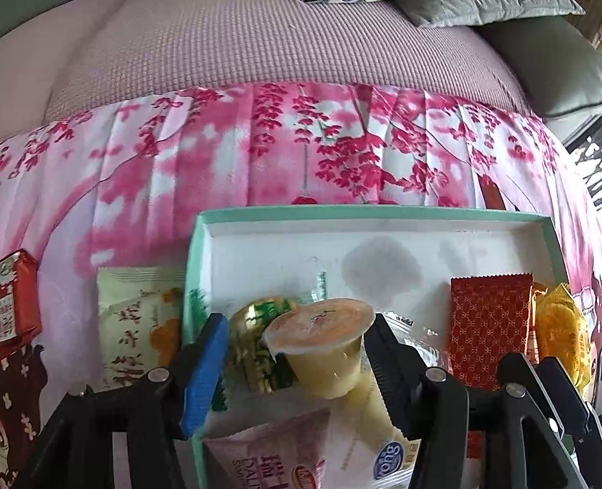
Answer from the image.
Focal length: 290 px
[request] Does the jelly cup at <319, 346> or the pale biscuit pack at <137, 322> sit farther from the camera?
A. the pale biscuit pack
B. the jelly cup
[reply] A. the pale biscuit pack
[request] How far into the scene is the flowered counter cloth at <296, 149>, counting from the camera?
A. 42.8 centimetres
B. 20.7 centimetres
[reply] B. 20.7 centimetres
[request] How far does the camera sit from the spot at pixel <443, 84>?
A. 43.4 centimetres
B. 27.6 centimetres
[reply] B. 27.6 centimetres
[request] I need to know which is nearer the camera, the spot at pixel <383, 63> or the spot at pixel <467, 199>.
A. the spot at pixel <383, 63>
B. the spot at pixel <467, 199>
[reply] B. the spot at pixel <467, 199>
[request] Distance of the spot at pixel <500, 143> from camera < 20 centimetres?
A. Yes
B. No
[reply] B. No
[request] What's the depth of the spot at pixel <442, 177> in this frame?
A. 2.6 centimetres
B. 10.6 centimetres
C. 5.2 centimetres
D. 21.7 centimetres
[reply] D. 21.7 centimetres
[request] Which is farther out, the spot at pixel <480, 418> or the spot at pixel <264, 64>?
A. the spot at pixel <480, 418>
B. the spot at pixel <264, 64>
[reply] B. the spot at pixel <264, 64>
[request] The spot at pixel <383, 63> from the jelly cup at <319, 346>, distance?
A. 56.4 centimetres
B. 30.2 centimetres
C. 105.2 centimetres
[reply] B. 30.2 centimetres
